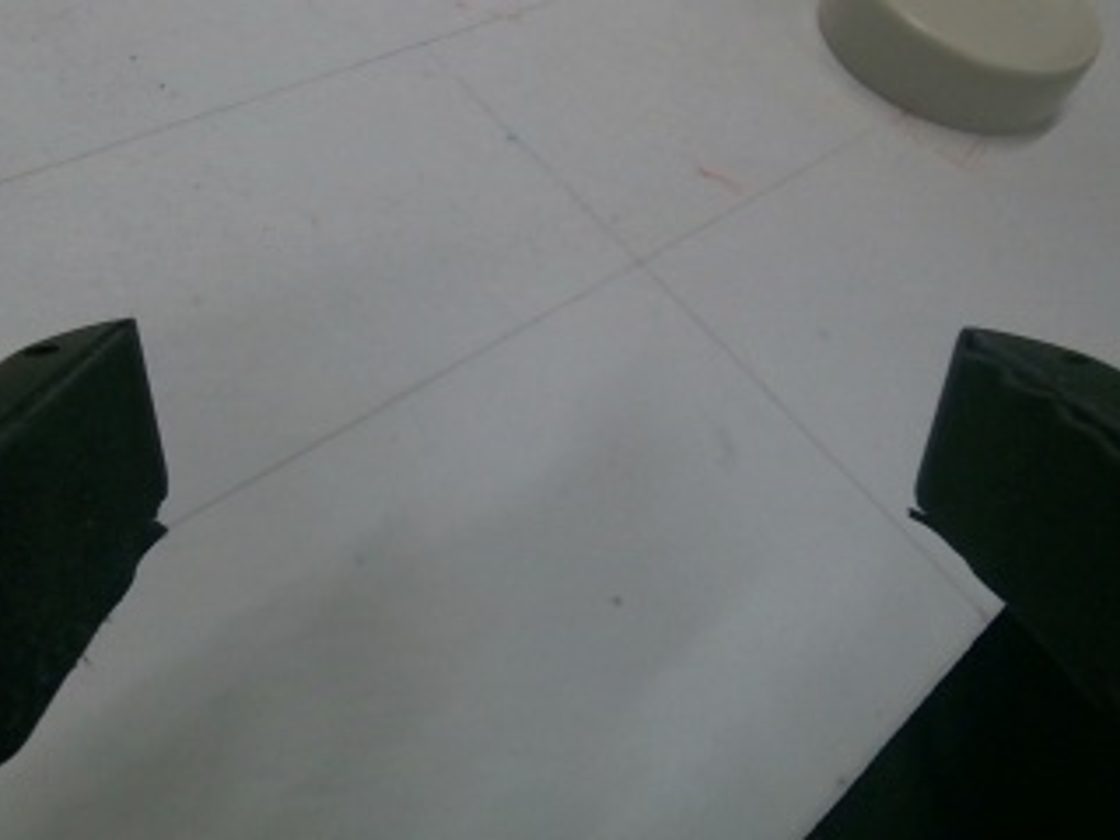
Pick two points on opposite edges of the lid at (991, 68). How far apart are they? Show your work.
Real size: about 7.1 cm
Edges: (845, 68), (1090, 68)
Size in pixels = 1090 - 845 = 245 px
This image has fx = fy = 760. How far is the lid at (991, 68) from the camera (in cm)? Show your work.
Distance from the camera = focal length * real size / size in pixels = 760 * 7.1 / 245 = 22.0 cm
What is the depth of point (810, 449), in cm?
16.6
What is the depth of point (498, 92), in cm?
20.8
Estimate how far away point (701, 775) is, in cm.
12.8
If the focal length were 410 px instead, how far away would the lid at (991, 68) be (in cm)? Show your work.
Distance from the camera = focal length * real size / size in pixels = 410 * 7.1 / 245 = 11.9 cm
